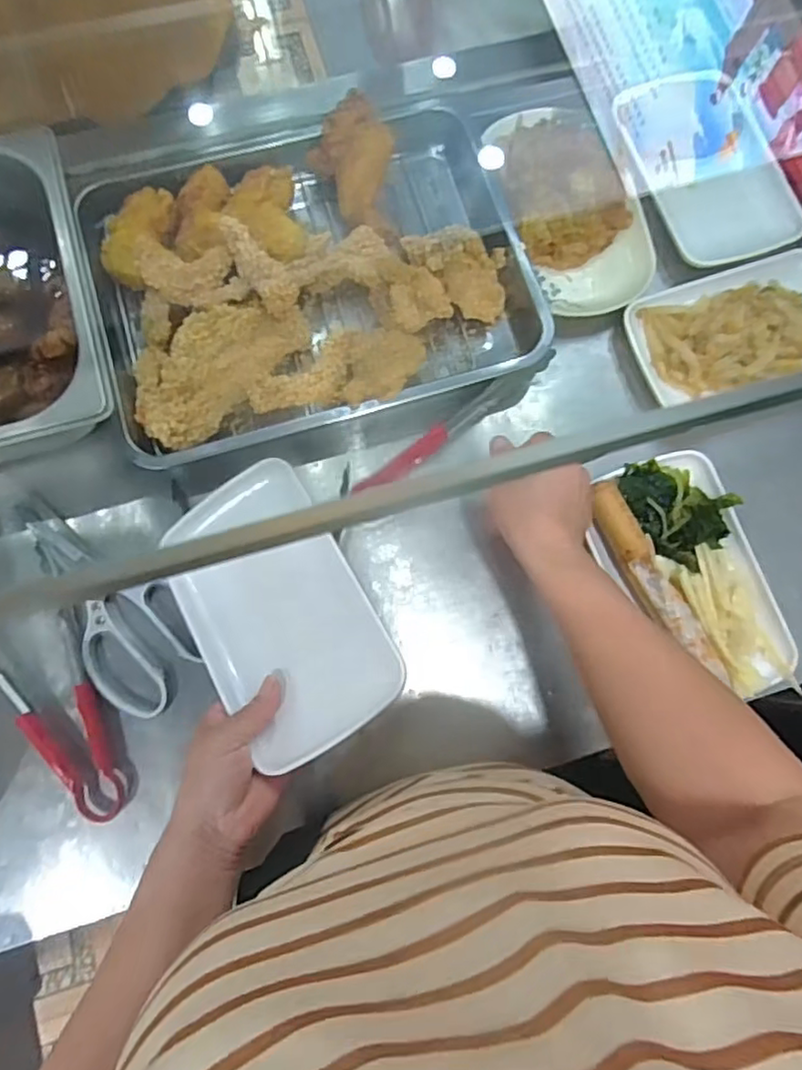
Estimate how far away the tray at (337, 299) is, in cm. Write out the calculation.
Edge pixels: (108, 338), (513, 226)
Physical size ≈ 38.1 cm
Size in the image = √((513 − 108)² + (338 − 226)²) = 420 px
Focal length ≈ 630 px
Depth = focal length × physical size ÷ size in the image = 630 × 38.1 ÷ 420 = 57.1 cm
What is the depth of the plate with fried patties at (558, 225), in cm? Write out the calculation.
Edge pixels: (530, 109), (618, 311)
Physical size ≈ 21.5 cm
Size in the image = √((618 − 530)² + (311 − 109)²) = 220 px
Depth = focal length × physical size ÷ size in the image = 630 × 21.5 ÷ 220 = 61.6 cm
